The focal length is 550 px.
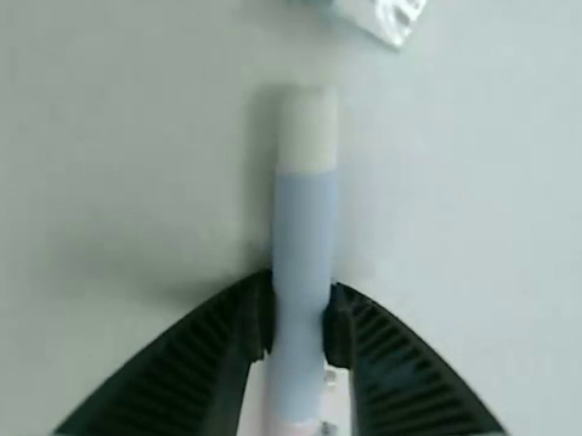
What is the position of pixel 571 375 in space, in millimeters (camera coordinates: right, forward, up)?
(90, 175, -51)

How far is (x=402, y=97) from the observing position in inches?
4.67

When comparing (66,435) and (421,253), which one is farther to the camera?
(421,253)

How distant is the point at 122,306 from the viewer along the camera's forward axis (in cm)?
13.0

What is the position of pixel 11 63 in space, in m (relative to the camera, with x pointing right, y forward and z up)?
(-0.052, 0.105, 0.029)

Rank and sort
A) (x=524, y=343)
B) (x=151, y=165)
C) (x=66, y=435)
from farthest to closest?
(x=524, y=343) > (x=151, y=165) > (x=66, y=435)

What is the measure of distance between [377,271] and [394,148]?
0.108ft

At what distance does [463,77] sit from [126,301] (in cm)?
9.2

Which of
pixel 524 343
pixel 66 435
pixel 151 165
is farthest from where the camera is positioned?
pixel 524 343

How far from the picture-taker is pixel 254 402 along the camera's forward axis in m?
0.155

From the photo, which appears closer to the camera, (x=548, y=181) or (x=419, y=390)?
(x=419, y=390)

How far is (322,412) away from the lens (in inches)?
6.07

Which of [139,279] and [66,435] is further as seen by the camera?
[139,279]

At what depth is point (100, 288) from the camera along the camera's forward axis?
0.127 metres

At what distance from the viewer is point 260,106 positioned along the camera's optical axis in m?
0.116

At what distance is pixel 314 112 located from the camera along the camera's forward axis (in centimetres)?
11.6

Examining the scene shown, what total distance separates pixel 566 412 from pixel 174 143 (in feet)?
0.513

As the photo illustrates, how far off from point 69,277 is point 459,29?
0.331 feet

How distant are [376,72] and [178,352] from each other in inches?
2.72

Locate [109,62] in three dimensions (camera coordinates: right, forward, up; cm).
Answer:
(-3.5, 10.7, 3.0)

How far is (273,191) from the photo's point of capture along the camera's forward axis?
0.411ft

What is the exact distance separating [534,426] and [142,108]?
159mm

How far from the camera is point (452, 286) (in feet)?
0.482
